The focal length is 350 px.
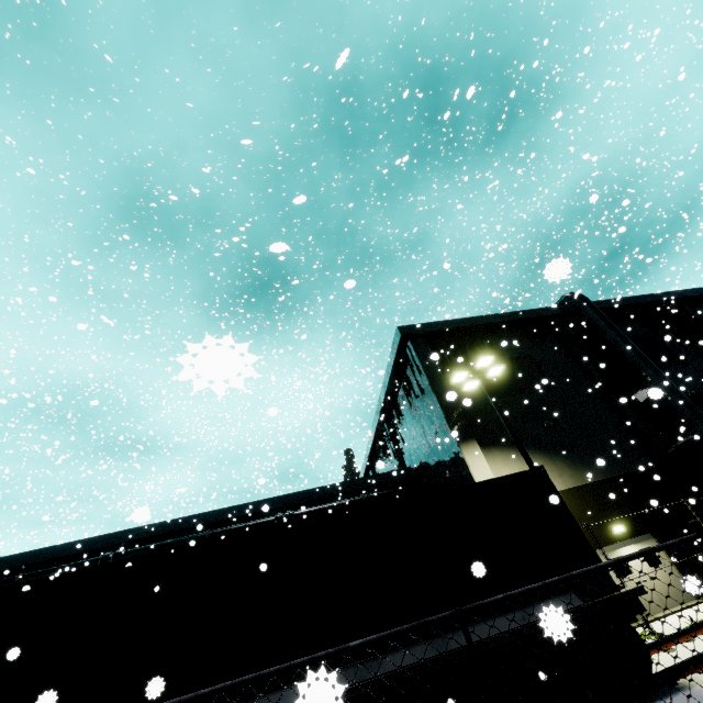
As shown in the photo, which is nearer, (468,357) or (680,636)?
(680,636)

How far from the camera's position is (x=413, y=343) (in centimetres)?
2117

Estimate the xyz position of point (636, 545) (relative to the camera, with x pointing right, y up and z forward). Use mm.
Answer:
(12354, -8403, 15234)

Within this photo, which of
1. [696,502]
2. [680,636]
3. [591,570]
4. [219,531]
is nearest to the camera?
[591,570]

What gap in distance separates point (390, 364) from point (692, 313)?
22978 mm

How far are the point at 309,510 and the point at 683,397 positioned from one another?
72.3ft

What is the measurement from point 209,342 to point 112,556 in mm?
26784

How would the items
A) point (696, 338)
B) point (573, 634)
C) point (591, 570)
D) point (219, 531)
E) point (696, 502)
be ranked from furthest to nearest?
1. point (696, 338)
2. point (219, 531)
3. point (696, 502)
4. point (573, 634)
5. point (591, 570)

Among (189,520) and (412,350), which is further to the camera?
(189,520)

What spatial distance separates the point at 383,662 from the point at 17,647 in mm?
5964

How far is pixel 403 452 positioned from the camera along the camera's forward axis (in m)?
26.8

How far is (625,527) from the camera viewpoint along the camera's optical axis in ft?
51.2

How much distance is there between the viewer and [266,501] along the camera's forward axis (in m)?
23.7

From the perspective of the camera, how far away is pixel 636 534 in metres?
15.5

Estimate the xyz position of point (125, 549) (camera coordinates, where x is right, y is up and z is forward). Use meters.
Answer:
(-14.04, -12.33, 21.86)

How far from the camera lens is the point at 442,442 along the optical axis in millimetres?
19969

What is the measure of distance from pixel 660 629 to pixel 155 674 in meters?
15.0

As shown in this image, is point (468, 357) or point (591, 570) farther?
point (468, 357)

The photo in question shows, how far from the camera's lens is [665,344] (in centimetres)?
2362

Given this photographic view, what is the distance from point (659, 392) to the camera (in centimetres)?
516

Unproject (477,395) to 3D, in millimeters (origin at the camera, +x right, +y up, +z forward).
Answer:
(7022, -2484, 19625)

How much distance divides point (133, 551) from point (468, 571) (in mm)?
21768

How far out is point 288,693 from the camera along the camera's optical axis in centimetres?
565
